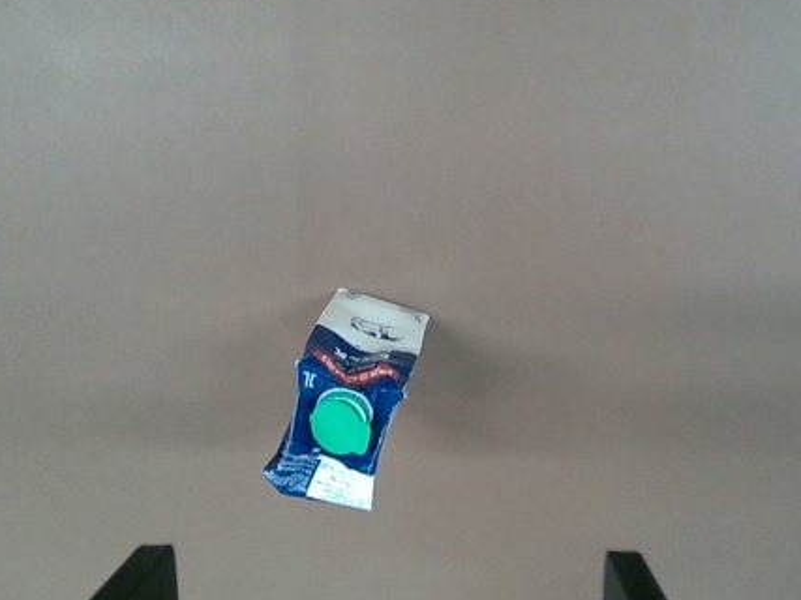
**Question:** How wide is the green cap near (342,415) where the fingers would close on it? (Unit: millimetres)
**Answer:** 33 mm

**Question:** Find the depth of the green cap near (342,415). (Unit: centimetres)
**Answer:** 38.2 cm

